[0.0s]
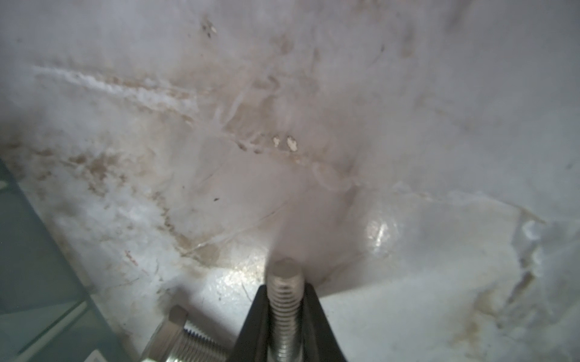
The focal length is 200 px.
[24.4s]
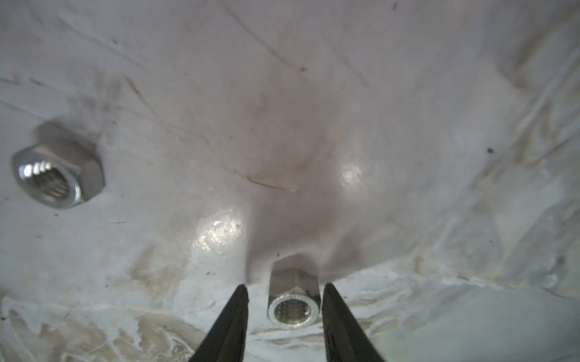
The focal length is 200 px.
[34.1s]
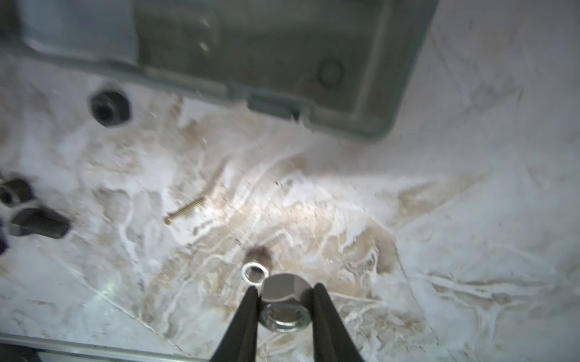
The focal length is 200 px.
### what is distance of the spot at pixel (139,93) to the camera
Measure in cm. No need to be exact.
14 cm

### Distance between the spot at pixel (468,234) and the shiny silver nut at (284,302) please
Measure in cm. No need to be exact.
15 cm

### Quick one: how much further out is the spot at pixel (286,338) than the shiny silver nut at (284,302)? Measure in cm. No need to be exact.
12 cm

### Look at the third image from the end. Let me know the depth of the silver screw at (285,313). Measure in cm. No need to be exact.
8 cm

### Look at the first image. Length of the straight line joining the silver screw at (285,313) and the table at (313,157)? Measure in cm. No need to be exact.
6 cm

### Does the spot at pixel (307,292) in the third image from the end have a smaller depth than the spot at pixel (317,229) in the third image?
Yep

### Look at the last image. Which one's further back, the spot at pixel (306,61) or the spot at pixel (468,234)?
The spot at pixel (468,234)

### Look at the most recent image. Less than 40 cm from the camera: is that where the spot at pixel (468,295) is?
Yep

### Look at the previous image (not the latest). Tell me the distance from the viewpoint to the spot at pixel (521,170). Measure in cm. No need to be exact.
8 cm

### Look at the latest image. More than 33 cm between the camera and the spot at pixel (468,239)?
Nope

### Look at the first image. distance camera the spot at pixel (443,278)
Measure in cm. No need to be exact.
9 cm

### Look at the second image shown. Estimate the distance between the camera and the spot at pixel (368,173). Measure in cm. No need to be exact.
8 cm

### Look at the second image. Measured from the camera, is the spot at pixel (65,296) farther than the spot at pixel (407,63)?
Yep

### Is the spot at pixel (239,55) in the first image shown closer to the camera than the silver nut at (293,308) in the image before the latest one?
Yep

